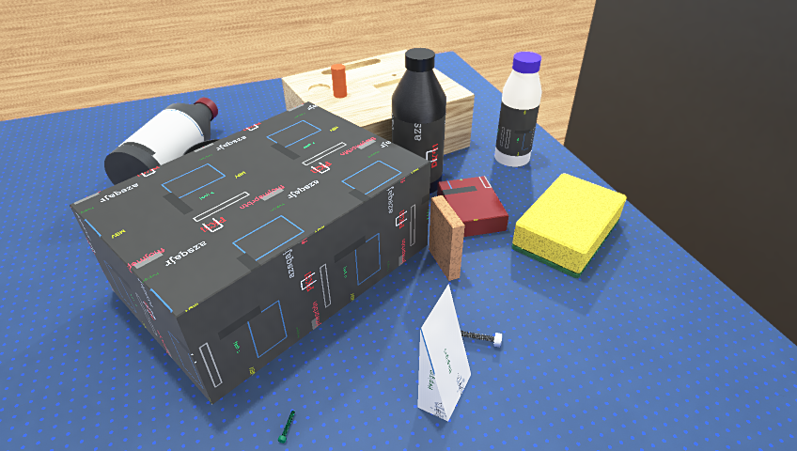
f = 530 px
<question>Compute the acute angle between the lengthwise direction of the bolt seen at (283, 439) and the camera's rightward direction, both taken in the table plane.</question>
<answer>Approximately 78°.</answer>
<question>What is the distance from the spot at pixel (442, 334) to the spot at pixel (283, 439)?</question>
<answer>Approximately 0.135m.</answer>
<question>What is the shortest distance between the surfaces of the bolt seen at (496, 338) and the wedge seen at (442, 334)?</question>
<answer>Approximately 0.026m.</answer>
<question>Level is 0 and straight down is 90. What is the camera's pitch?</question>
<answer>Approximately 40°.</answer>
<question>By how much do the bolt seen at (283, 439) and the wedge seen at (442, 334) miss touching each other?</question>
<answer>Approximately 0.091m.</answer>
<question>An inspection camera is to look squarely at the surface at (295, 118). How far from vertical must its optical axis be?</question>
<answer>Approximately 0°.</answer>
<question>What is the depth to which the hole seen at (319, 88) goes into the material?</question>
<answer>Approximately 0.003m.</answer>
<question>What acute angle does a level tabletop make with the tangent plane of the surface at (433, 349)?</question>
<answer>Approximately 75°.</answer>
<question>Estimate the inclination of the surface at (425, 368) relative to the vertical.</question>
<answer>Approximately 0°.</answer>
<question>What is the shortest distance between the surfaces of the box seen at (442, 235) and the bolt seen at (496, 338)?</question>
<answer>Approximately 0.061m.</answer>
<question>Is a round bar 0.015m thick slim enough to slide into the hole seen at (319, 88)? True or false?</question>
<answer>True.</answer>
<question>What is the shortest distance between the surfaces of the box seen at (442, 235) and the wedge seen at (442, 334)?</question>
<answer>Approximately 0.091m.</answer>
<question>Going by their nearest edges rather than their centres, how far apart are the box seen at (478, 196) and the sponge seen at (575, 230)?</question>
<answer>Approximately 0.017m.</answer>
